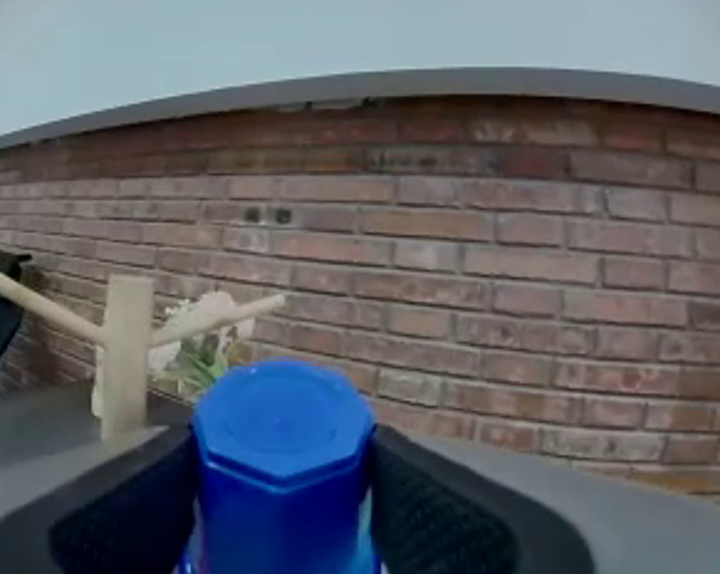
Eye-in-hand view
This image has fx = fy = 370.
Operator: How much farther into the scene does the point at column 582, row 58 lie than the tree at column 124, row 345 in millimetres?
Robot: 336 millimetres
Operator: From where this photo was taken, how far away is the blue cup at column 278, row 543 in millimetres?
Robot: 94 millimetres
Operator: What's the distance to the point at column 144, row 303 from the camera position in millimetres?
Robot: 148 millimetres
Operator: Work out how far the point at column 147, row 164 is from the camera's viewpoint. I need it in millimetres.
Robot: 812 millimetres
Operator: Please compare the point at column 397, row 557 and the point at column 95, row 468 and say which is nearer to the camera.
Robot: the point at column 95, row 468
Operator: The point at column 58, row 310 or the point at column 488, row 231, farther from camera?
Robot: the point at column 488, row 231
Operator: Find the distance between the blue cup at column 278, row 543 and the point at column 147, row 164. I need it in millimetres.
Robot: 966 millimetres
